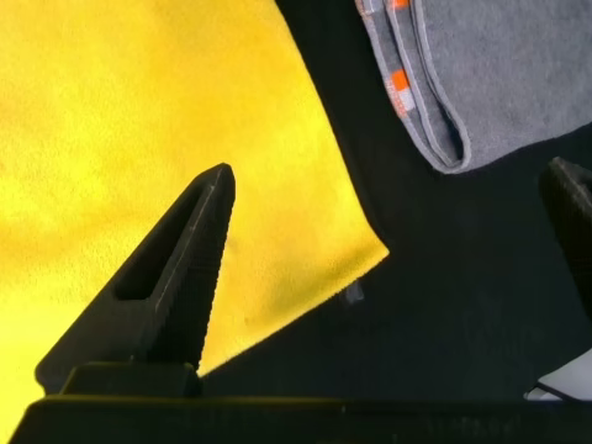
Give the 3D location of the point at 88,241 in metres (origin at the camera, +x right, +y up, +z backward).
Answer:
(-0.113, -0.010, -0.226)

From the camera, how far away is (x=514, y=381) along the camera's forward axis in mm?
340

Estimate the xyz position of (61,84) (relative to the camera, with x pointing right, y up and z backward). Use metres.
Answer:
(-0.125, 0.074, -0.222)

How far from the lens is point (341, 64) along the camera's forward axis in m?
0.281

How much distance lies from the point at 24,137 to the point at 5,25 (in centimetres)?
5.7

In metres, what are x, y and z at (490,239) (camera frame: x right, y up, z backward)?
(0.167, -0.015, -0.329)

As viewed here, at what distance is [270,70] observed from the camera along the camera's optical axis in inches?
10.06

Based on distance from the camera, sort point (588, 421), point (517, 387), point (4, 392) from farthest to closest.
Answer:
point (517, 387) > point (4, 392) > point (588, 421)

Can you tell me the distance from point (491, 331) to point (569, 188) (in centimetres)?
26.5

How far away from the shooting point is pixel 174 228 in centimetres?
10.4

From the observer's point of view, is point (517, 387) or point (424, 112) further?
point (517, 387)

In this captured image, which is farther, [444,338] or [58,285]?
[444,338]

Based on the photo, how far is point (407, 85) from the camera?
28.6 cm

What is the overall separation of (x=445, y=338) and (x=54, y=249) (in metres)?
0.277

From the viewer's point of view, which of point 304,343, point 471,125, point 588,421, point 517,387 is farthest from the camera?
point 517,387

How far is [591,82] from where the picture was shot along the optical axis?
1.102ft

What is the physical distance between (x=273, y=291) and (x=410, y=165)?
14.2 cm

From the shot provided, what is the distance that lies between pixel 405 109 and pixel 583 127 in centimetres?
21.7

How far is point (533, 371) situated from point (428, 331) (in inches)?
5.11

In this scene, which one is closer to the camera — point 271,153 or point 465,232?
point 271,153

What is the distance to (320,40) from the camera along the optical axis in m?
0.276

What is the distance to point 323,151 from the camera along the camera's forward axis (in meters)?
0.269

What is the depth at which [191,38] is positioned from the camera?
241 mm
